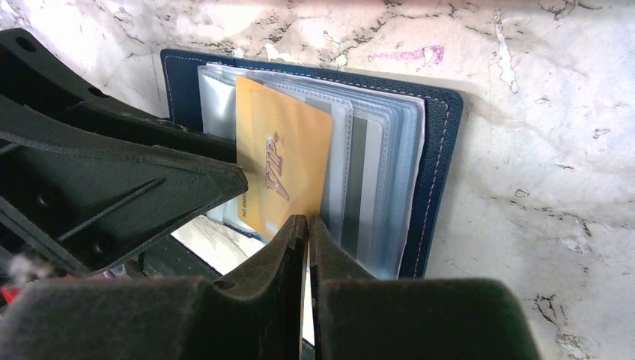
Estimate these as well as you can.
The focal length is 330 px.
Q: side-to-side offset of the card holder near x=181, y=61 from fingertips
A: 6.8 cm left
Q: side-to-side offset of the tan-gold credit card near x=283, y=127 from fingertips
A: 1.0 cm left
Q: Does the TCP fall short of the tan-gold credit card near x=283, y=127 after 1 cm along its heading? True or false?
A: True
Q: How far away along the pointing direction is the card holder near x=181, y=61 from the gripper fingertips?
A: Roughly 7.8 cm
